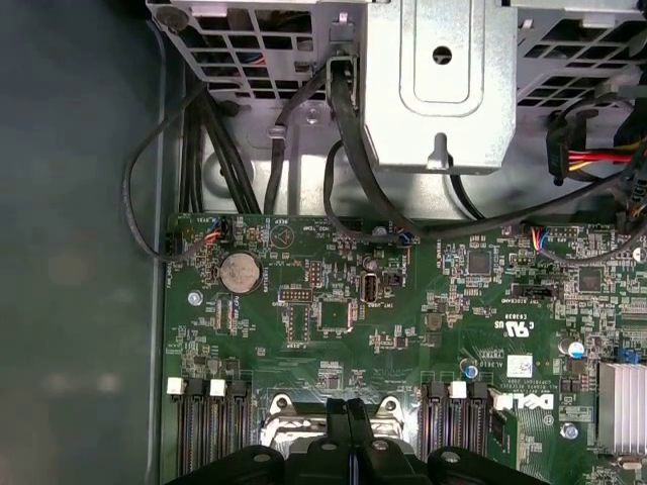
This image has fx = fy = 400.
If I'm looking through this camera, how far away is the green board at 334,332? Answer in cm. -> Roughly 20.6 cm.
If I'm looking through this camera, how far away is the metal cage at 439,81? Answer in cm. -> Roughly 12.6 cm.
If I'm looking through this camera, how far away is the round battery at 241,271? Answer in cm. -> Roughly 20.1 cm.
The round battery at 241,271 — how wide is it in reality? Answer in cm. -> Roughly 2.1 cm.
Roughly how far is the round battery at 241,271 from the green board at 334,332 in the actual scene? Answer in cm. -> Roughly 5.7 cm.
